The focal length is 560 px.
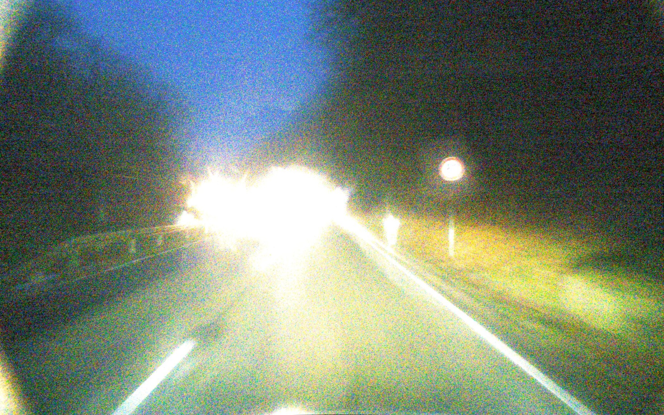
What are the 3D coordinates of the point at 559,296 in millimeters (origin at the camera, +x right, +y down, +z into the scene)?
(2956, 1171, 7441)

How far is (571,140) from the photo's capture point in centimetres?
1503

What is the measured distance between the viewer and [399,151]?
14.9 meters

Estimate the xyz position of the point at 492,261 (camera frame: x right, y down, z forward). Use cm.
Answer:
(335, 118, 1207)

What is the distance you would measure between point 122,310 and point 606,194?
960 centimetres

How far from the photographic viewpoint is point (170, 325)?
6.94 metres

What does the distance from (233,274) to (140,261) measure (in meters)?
4.63

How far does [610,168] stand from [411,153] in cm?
489

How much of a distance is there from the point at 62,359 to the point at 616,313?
5803 millimetres

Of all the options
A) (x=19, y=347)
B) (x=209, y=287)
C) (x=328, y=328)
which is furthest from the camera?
(x=209, y=287)

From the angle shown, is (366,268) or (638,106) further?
(366,268)

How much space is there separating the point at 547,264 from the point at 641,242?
1.74 m

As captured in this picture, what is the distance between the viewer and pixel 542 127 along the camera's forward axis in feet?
57.2

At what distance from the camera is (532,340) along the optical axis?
639 centimetres

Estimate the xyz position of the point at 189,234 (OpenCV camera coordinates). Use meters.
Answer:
(-6.48, 1.26, 24.50)

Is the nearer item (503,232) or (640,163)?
(640,163)

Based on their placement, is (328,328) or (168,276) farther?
(168,276)

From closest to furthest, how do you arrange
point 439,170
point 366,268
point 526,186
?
point 366,268 < point 439,170 < point 526,186

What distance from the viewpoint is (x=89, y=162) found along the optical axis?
81.1 feet

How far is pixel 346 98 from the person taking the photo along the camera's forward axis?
4710 centimetres

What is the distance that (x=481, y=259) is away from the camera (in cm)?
1259

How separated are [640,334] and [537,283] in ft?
9.41

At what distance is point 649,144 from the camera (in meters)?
11.4
